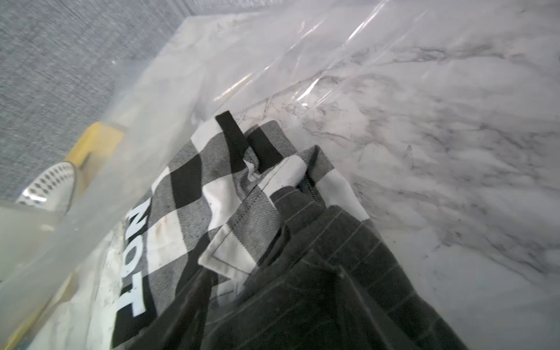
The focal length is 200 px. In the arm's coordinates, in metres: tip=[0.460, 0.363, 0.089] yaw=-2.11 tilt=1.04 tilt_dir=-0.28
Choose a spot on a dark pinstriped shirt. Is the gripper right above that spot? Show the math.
Dark pinstriped shirt: pixel (318, 287)
Where the gripper would land: (309, 285)
Error right in the image: about 0.019 m
Error up in the image: about -0.003 m
Image right, in the arm's axes = (cos(yaw), sin(yaw)) = (cos(-2.11), sin(-2.11)) = (-0.513, -0.858)
Image up, in the arm's axes = (-sin(yaw), cos(yaw)) = (0.858, -0.513)
Move = error right * image right + error up * image up = 0.019 * (-0.513, -0.858) + (-0.003) * (0.858, -0.513) = (-0.012, -0.015) m
Goal = tip + move = (0.460, 0.363) + (-0.012, -0.015) = (0.448, 0.348) m
Length of the move = sqrt((-0.012)^2 + (-0.015)^2) = 0.019 m
Lined up (within 0.02 m)? 0.019 < 0.02, so yes
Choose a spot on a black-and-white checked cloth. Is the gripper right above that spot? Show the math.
Black-and-white checked cloth: pixel (193, 188)
Where the gripper would land: (309, 285)
Error right in the image: about -0.085 m
Error up in the image: about 0.068 m
Image right, in the arm's axes = (cos(yaw), sin(yaw)) = (cos(-2.11), sin(-2.11)) = (-0.513, -0.858)
Image up, in the arm's axes = (-sin(yaw), cos(yaw)) = (0.858, -0.513)
Move = error right * image right + error up * image up = -0.085 * (-0.513, -0.858) + 0.068 * (0.858, -0.513) = (0.102, 0.038) m
Goal = tip + move = (0.460, 0.363) + (0.102, 0.038) = (0.562, 0.401) m
Length of the move = sqrt(0.102^2 + 0.038^2) = 0.109 m
Lined up (within 0.02 m)? 0.109 >= 0.02, so no
